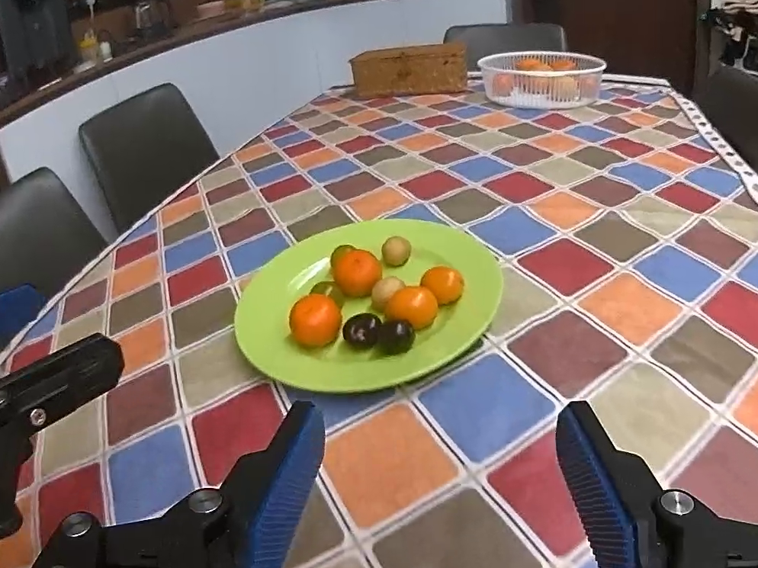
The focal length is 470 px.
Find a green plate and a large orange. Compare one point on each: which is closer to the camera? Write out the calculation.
Green plate: at (338, 367), depth ≈ 31.9 cm
Large orange: at (358, 267), depth ≈ 38.3 cm
Depths: 31.9 < 38.3
Closer to the camera: green plate
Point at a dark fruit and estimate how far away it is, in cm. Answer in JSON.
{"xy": [363, 329], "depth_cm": 33.4}
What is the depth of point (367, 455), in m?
0.274
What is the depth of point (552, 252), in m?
0.436
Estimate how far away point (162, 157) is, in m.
1.063
